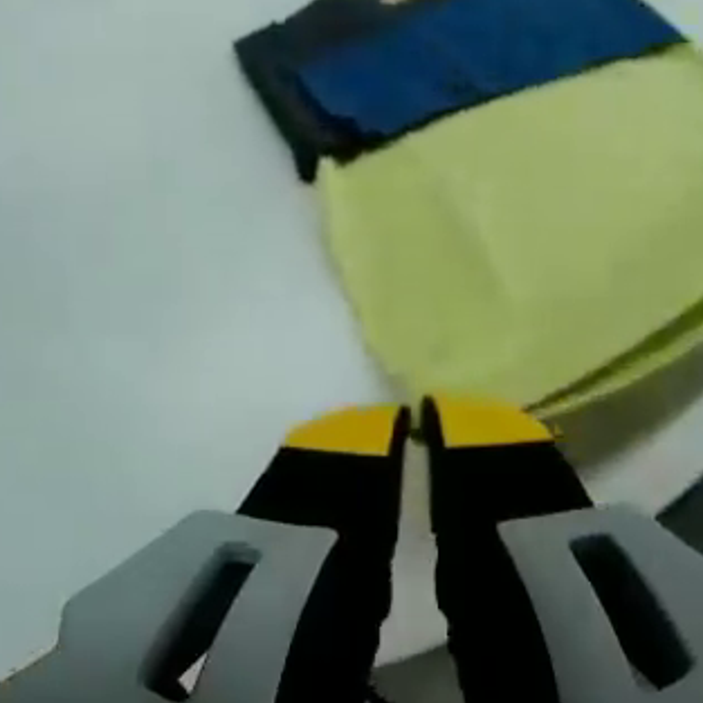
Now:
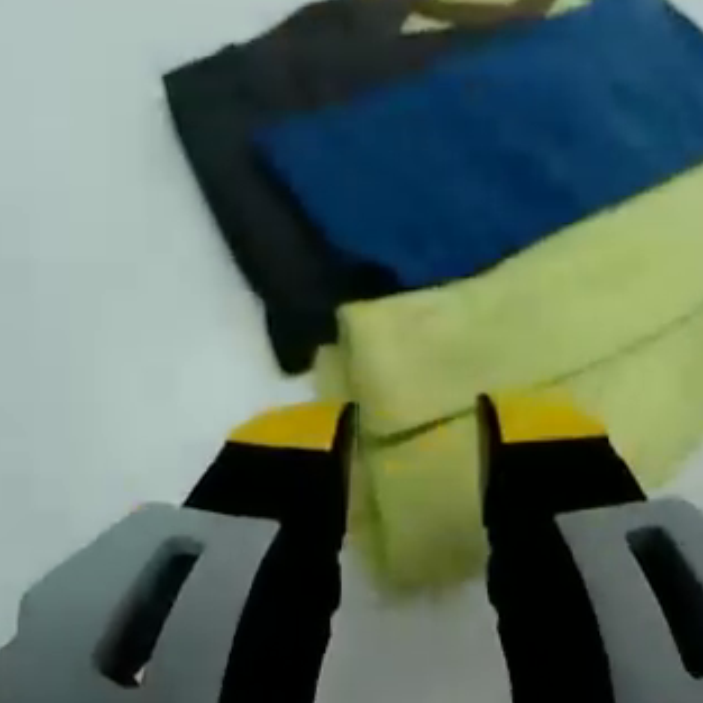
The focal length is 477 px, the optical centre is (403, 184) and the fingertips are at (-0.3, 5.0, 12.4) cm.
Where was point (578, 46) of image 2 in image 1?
[506, 2]
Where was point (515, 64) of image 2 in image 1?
[459, 17]
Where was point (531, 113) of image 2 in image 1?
[462, 44]
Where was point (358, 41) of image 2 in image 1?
[352, 12]
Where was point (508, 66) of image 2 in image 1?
[454, 19]
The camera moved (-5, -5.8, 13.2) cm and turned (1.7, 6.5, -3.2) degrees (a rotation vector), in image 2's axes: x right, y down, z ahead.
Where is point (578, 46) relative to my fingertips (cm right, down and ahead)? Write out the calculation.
Match in image 1: (506, 2)
Lens distortion: large, but it mostly cancels out here
With the camera's turn undone = (506, 2) rotated by (-1.7, -6.5, 3.2) degrees = (459, 26)
Shift in x = 459 - 578 = -119 px
Pixels from centre = 459 - 403 = 56 px
Depth = (focal length * move right - pixels from centre * move ahead) / shift = (477 * (-5) - 56 * 13.2) / (-119) = (-2385 - 739.2) / (-119) = -3124.2 / (-119) = 26.3 cm
Right of the camera ≈ 10.4 cm
Down from the camera ≈ -8.3 cm
Offset = (right, down, depth) - fingertips = (10.4, -8.3, 26.3) - (-0.3, 5.0, 12.4) = (10.7, -13.3, 13.9) cm
Between the fingers? no
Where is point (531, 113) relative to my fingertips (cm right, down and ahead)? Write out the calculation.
Match in image 1: (462, 44)
Lens distortion: small
With the camera's turn undone = (462, 44) rotated by (-1.7, -6.5, 3.2) degrees = (415, 62)
Shift in x = 415 - 531 = -116 px
Pixels from centre = 415 - 403 = 12 px
Depth = (focal length * move right - pixels from centre * move ahead) / shift = (477 * (-5) - 12 * 13.2) / (-116) = (-2385 - 158.4) / (-116) = -2543.4 / (-116) = 21.9 cm
Right of the camera ≈ 6.1 cm
Down from the camera ≈ -3.4 cm
Offset = (right, down, depth) - fingertips = (6.1, -3.4, 21.9) - (-0.3, 5.0, 12.4) = (6.4, -8.4, 9.5) cm
Between the fingers? no
